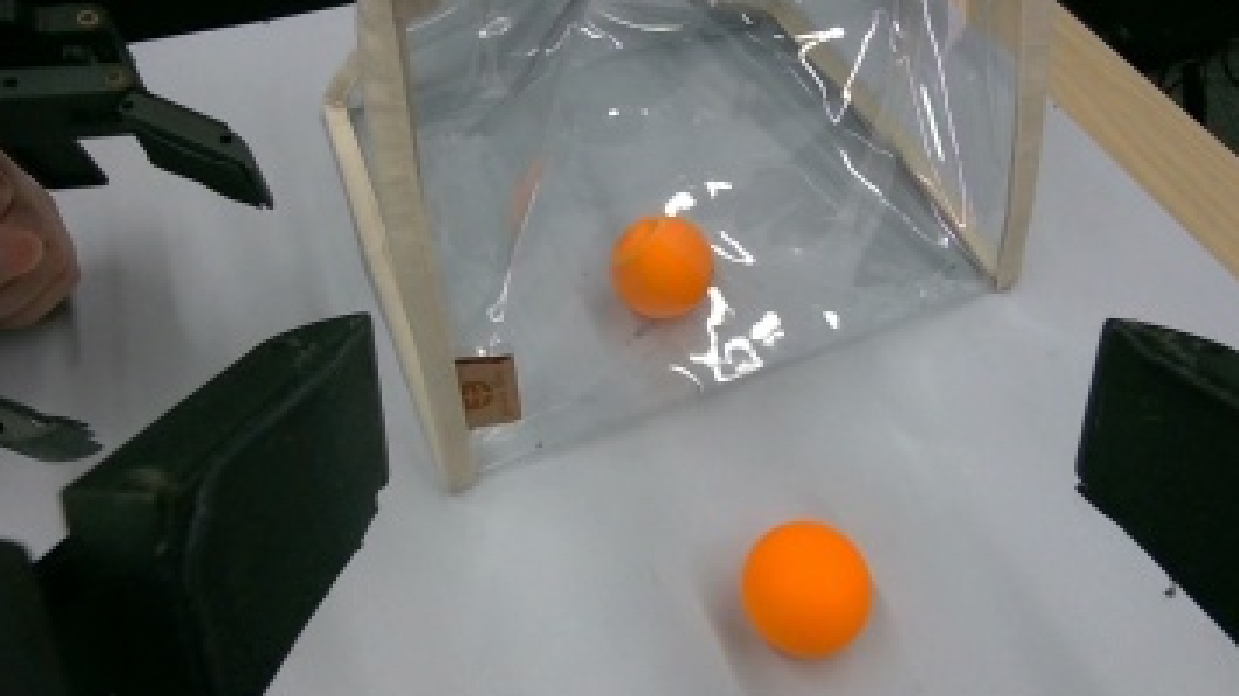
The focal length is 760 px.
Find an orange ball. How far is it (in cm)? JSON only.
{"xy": [806, 575], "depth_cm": 22.4}
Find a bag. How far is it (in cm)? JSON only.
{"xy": [736, 61], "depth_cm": 40.7}
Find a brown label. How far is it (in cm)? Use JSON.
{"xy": [484, 372], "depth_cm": 23.5}
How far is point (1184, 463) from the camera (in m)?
0.075
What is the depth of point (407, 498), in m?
0.263
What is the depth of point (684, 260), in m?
0.287
